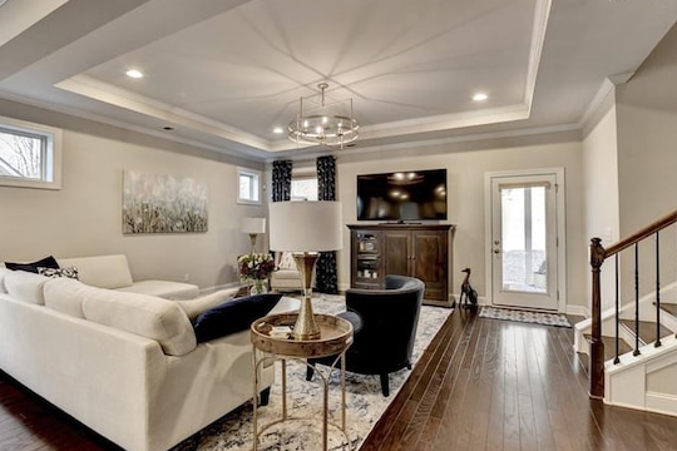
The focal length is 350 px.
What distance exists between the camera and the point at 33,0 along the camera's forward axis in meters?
2.02

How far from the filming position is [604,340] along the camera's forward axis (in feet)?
11.0

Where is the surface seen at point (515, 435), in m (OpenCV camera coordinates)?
(1.09, 1.30, 2.26)

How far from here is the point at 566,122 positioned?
5.04m

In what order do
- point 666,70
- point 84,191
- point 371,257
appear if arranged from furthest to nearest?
point 371,257, point 84,191, point 666,70

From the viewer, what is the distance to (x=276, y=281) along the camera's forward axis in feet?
19.8

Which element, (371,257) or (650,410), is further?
(371,257)

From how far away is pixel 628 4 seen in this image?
2.29 m

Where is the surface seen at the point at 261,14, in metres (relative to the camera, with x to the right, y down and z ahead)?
(-0.58, -1.58, 2.55)

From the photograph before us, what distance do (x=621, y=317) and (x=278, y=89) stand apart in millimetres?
4231

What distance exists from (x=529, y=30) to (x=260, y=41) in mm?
2233

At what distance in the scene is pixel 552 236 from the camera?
528cm

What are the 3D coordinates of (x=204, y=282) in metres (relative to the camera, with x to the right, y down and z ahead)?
(-2.34, 0.99, 5.96)

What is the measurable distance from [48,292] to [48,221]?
226 centimetres

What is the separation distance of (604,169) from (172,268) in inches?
230

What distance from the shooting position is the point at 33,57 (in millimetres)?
2389

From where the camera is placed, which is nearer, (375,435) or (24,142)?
(375,435)

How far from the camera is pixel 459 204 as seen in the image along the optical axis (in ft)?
19.3

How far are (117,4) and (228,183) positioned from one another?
4.69 m

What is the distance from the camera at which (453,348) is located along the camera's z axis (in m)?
3.77

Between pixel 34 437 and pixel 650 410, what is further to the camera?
pixel 650 410

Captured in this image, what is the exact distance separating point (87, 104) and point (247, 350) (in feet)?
12.1

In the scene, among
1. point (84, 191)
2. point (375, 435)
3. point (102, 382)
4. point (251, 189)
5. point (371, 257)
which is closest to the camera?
point (102, 382)
